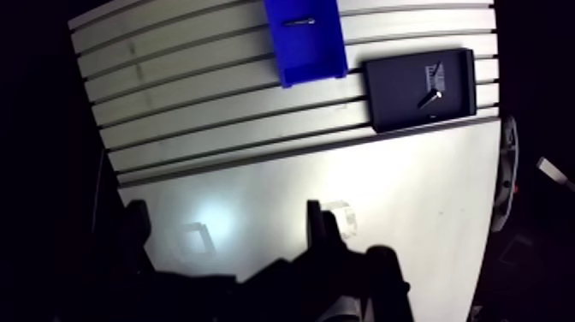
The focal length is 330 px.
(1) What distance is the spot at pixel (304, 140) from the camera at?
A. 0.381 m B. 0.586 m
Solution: B
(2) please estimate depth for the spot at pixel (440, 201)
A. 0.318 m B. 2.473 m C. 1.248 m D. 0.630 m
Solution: D
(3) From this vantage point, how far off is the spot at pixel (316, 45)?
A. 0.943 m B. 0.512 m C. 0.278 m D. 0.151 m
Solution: B
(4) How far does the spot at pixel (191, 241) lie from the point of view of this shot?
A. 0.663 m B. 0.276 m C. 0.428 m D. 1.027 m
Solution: A
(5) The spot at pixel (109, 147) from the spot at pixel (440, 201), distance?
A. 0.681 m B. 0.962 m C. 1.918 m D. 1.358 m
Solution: A
